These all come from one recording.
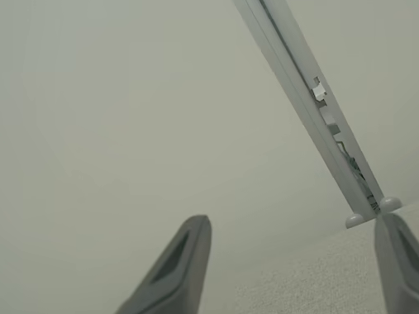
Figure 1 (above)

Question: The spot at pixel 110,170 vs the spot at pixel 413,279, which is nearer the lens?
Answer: spot at pixel 413,279

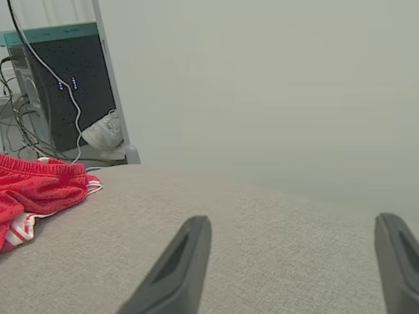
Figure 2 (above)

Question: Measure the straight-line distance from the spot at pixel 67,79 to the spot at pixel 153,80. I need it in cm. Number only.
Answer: 83.0

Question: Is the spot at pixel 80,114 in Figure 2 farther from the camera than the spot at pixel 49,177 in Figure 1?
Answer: yes

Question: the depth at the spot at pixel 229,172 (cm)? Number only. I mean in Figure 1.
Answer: 79.5

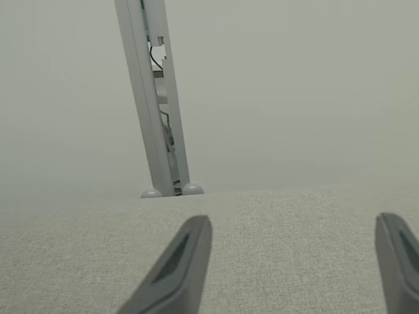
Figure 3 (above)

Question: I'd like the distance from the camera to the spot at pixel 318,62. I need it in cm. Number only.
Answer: 68.7

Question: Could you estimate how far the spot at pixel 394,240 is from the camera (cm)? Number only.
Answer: 8.7

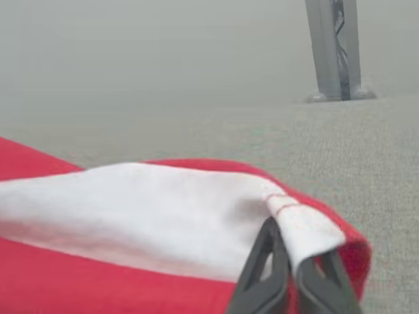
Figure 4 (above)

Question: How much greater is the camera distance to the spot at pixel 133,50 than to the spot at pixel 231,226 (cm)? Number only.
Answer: 59.3

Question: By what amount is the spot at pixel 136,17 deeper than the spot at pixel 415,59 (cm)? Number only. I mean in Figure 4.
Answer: 10.7

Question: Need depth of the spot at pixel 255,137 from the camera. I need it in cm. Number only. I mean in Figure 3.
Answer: 74.9

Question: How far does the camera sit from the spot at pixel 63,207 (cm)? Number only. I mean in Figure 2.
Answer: 50.4

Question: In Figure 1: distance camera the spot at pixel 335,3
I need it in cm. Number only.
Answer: 64.1

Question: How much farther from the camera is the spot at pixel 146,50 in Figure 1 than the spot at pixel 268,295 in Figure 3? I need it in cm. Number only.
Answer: 47.0

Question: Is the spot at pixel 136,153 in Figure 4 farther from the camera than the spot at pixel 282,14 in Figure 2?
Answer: no

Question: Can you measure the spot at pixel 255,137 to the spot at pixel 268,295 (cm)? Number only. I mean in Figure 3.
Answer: 48.3

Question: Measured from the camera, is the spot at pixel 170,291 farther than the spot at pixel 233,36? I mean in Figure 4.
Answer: no

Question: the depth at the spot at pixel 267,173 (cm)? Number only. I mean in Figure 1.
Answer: 77.4

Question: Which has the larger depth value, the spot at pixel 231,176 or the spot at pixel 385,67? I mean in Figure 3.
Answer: spot at pixel 231,176

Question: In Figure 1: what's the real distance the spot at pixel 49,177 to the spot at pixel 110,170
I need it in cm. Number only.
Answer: 14.2

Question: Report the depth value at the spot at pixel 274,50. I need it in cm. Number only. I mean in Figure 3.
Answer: 68.7

